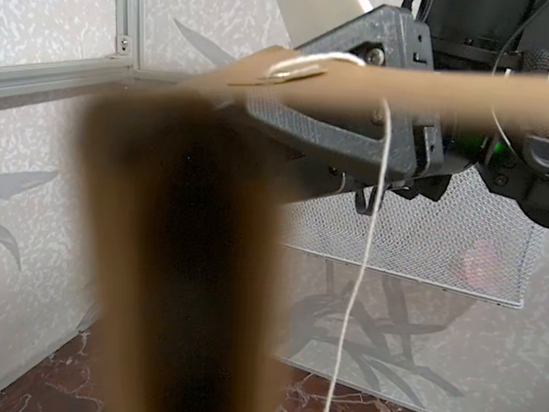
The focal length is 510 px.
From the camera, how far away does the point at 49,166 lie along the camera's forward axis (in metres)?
0.73

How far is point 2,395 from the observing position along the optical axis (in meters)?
0.64

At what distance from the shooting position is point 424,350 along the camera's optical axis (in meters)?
0.78

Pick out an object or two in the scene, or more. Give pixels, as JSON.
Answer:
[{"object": "blurred brown band", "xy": [188, 348]}]

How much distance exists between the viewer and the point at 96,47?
0.78 meters

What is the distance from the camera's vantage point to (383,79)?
0.22 metres

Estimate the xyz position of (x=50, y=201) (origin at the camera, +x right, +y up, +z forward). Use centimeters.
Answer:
(-34.3, 0.6, 74.0)

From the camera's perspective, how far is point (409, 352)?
2.605 feet

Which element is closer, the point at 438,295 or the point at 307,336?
the point at 438,295

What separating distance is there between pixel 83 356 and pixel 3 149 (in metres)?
0.31

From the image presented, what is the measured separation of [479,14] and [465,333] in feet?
1.82

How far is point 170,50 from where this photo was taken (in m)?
0.82

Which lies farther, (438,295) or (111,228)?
(438,295)

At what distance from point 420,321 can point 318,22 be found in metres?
0.59

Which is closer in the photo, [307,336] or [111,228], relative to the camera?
[111,228]

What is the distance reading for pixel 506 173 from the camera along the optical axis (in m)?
0.31

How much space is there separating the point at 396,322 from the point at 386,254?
12.5 cm

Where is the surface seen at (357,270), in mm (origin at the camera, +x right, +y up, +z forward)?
(120, -96, 796)
